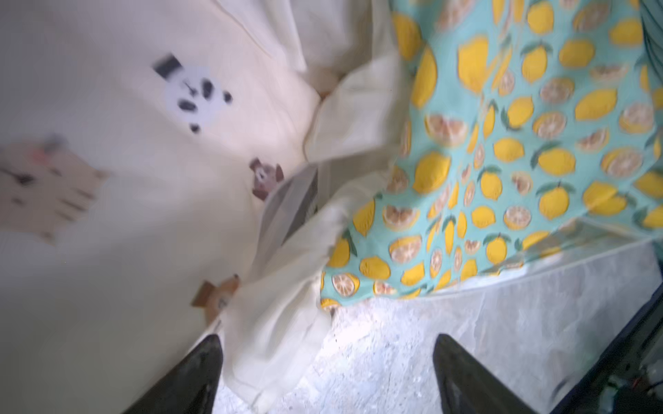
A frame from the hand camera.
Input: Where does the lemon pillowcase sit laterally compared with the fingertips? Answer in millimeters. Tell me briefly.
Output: Roughly 152 millimeters right for the lemon pillowcase.
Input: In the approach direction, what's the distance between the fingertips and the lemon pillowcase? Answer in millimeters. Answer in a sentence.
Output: That'd be 113 millimeters.
